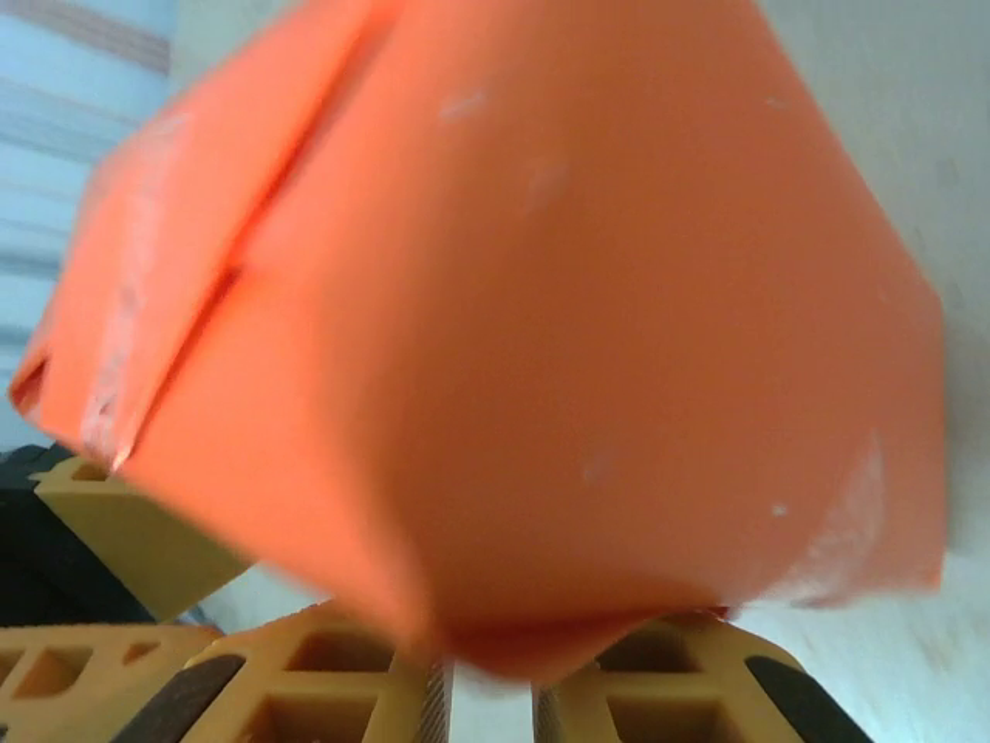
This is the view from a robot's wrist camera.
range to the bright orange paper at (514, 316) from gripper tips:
56 mm
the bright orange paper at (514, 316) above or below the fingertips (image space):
above
